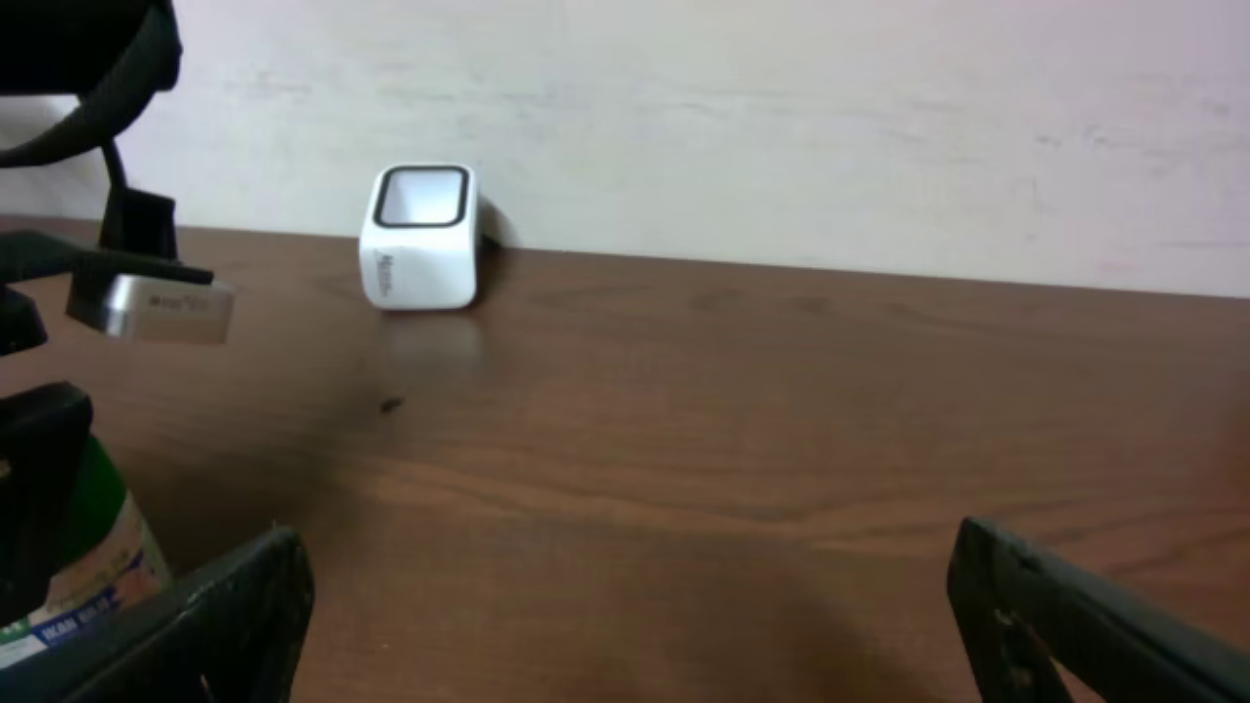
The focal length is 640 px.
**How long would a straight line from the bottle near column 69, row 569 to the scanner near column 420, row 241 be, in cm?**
30.9cm

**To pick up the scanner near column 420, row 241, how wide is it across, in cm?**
9.0cm

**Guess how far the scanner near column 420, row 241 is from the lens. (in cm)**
47.8cm

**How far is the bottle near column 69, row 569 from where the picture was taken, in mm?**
214mm

